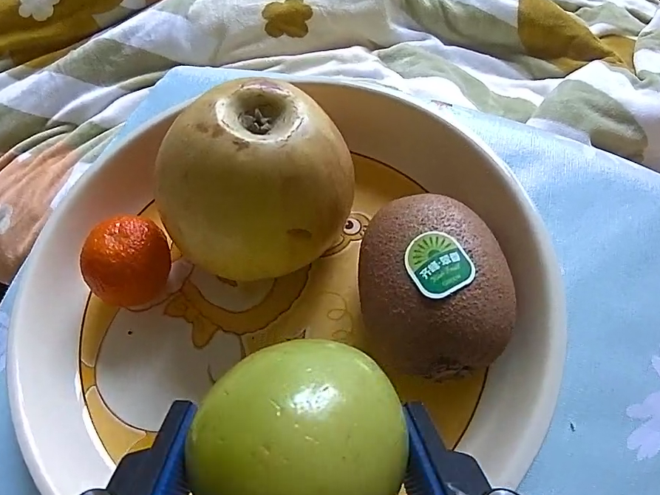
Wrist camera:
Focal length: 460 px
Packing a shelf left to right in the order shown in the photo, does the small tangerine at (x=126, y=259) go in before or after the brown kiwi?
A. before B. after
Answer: A
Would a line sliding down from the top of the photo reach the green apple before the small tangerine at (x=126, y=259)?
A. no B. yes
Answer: A
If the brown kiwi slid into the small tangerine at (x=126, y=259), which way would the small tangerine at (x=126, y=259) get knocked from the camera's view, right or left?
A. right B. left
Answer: B
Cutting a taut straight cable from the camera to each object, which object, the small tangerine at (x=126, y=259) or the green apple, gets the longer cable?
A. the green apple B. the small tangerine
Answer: B
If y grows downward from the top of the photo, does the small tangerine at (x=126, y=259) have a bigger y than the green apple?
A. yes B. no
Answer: B
